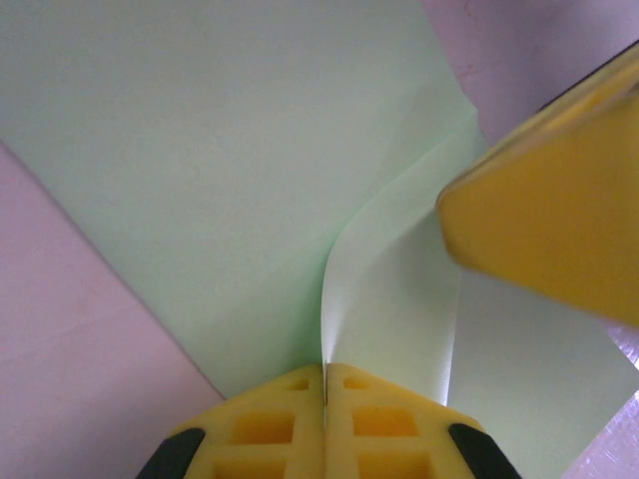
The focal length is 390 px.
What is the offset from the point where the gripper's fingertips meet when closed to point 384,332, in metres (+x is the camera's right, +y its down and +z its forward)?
(0.015, -0.011, 0.008)

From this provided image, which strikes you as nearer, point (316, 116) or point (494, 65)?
point (316, 116)

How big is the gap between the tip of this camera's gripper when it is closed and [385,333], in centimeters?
2.0

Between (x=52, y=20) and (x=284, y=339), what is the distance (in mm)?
77

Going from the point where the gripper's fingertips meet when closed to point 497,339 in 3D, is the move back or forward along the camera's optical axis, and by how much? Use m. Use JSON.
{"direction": "forward", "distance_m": 0.025}

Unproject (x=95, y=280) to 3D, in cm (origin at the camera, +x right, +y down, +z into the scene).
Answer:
(-4.3, 0.8, 7.4)

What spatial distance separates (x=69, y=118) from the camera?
0.236 ft

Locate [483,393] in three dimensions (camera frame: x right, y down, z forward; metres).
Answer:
(0.049, 0.047, 0.117)

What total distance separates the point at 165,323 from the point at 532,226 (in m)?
0.070

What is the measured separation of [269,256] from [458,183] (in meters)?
0.043

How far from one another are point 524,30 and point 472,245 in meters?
0.089

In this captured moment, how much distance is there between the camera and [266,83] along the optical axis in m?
0.087

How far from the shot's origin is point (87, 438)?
0.075 meters

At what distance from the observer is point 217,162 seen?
0.273 feet

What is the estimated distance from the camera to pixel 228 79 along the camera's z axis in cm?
8.3

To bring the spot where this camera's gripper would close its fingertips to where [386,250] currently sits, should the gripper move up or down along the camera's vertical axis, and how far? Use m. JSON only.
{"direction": "up", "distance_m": 0.032}

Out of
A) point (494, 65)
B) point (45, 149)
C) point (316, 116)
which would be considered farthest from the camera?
point (494, 65)

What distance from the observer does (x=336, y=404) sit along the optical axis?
0.232ft

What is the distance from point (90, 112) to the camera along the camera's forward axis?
7.3 cm

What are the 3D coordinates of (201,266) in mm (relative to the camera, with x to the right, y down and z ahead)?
(-25, 6, 82)

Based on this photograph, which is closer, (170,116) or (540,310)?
(170,116)

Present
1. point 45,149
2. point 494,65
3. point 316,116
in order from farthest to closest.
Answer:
point 494,65, point 316,116, point 45,149

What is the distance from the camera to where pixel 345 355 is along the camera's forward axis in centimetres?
9.7

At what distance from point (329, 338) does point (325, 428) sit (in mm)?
32

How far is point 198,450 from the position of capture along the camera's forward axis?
0.058 metres

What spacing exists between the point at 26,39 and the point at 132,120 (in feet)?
0.068
